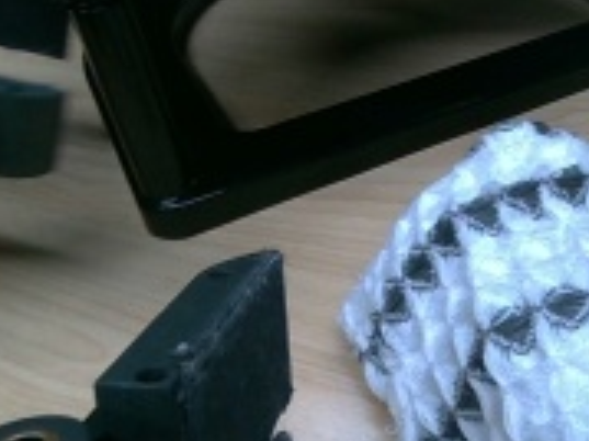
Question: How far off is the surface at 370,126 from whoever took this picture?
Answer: About 258mm.

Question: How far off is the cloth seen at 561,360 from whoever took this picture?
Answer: About 116mm.

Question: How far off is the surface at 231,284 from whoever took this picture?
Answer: About 96mm.

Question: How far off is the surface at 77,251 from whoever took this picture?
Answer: About 252mm.

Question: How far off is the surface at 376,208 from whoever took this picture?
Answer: About 241mm.

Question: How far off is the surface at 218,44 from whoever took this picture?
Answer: About 347mm.

